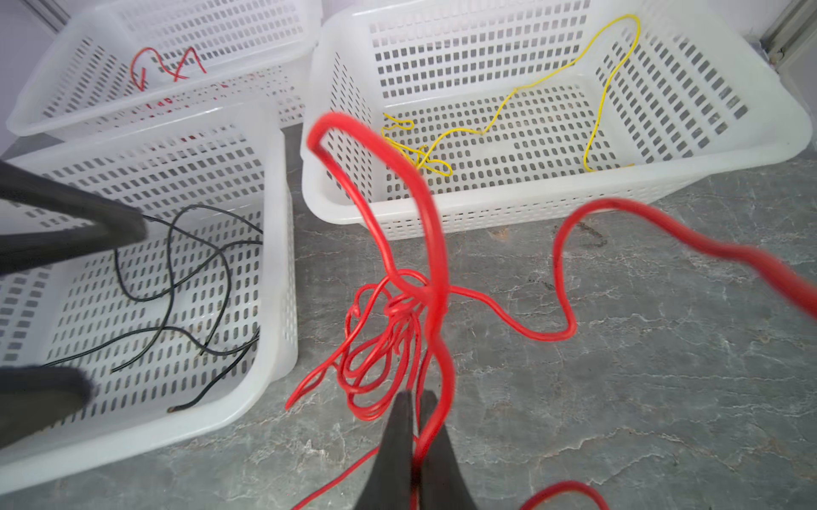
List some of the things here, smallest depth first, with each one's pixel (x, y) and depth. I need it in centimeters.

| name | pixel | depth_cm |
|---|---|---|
| white plastic basket | [693, 101] | 24.5 |
| white plastic basket | [232, 158] | 30.2 |
| white plastic basket | [83, 86] | 37.7 |

